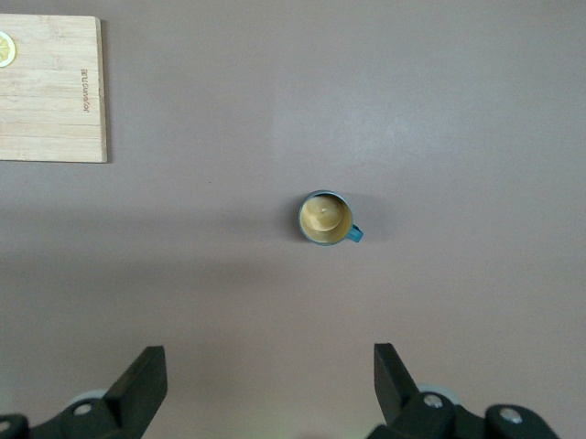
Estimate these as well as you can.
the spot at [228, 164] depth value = 621 mm.
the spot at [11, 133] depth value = 605 mm.
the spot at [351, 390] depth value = 679 mm.
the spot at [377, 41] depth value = 580 mm.
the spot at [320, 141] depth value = 609 mm.
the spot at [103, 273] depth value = 660 mm.
